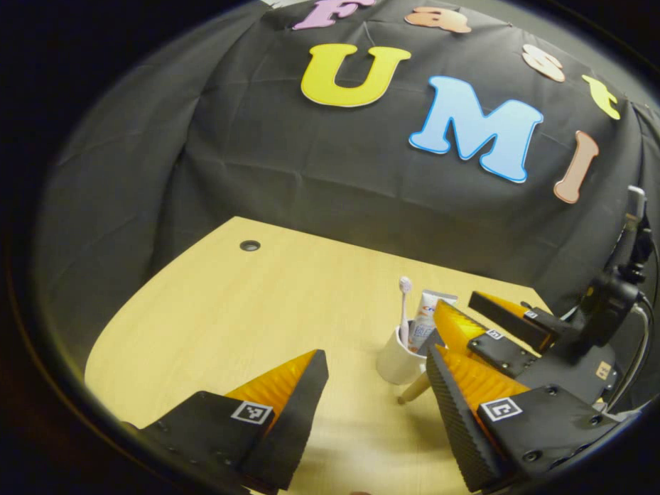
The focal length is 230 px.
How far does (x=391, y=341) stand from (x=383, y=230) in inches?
19.70

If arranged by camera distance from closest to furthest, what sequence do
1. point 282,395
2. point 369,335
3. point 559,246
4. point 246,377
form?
point 282,395, point 246,377, point 369,335, point 559,246

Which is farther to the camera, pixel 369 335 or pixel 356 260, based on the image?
pixel 356 260

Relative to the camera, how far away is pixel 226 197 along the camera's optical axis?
815 millimetres

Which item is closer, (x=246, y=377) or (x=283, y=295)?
(x=246, y=377)

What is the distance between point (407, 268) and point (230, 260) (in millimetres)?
522

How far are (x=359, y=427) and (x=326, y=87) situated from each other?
0.93 metres

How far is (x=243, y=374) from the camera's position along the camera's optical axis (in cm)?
28.4

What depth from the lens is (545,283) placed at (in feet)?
2.12

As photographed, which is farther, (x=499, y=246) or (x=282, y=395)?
(x=499, y=246)

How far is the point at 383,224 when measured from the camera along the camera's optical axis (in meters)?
0.73

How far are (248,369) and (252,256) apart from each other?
0.35 m

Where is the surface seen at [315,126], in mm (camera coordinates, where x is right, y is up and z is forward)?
(-67, 434, 628)

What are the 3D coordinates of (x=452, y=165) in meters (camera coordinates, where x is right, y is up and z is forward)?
(0.361, 0.295, 0.585)

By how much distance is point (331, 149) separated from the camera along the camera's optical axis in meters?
0.66

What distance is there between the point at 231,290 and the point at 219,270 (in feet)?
0.28

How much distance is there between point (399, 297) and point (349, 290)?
128mm

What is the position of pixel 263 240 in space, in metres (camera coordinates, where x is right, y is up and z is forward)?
(-0.205, 0.026, 0.682)

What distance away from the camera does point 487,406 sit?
48mm

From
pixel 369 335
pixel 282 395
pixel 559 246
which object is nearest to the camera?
pixel 282 395

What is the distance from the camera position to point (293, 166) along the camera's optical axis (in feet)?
2.32

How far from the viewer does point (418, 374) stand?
0.908 ft

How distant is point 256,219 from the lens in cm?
83.0
